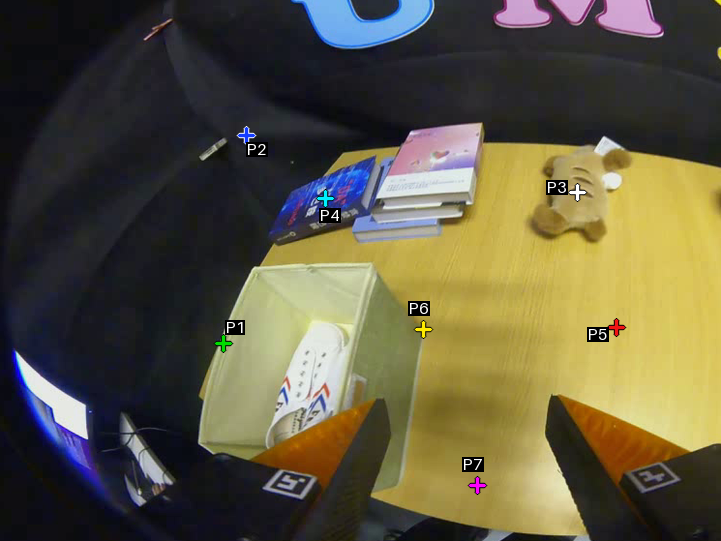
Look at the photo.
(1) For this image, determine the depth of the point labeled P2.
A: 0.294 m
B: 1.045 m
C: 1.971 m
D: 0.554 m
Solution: B
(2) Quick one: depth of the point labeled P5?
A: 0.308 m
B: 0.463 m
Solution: A
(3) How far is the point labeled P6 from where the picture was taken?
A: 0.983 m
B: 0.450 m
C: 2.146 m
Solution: B
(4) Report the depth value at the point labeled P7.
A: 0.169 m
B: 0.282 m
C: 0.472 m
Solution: B
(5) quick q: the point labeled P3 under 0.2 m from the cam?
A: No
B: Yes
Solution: A
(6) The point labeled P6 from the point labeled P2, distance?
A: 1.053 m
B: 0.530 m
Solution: A
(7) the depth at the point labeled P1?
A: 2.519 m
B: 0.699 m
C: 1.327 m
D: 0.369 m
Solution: D
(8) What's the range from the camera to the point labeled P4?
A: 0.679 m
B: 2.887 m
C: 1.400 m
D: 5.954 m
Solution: A
